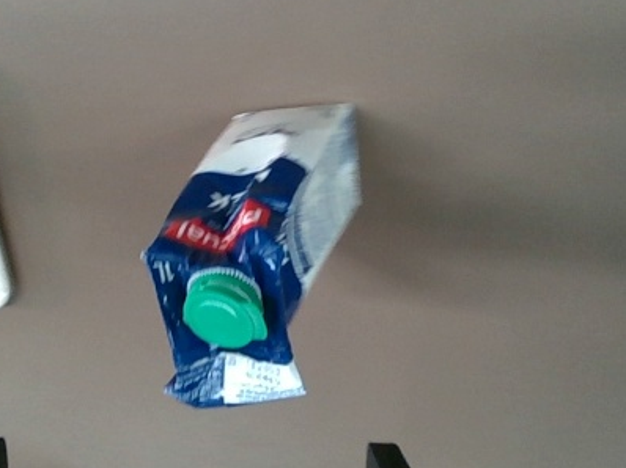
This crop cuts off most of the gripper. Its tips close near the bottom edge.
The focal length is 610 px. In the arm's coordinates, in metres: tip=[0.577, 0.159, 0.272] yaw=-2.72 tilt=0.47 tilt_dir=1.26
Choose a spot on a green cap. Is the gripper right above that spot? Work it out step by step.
Green cap: pixel (224, 313)
Going straight down, the gripper lands at: (262, 319)
Offset right in the image ≈ -0.013 m
Offset up in the image ≈ 0.003 m
Image right, in the arm's axes = (cos(yaw), sin(yaw)) = (cos(-2.72), sin(-2.72)) = (-0.912, -0.409)
Image up, in the arm's axes = (-sin(yaw), cos(yaw)) = (0.409, -0.912)
Move = offset right × image right + offset up × image up = -0.013 × (-0.912, -0.409) + 0.003 × (0.409, -0.912) = (0.013, 0.003) m
Goal = tip + move = (0.577, 0.159) + (0.013, 0.003) = (0.590, 0.162) m
Distance to move = √(0.013² + 0.003²) = 0.013 m
Lined up (within 0.02 m)? 0.013 < 0.02, so yes
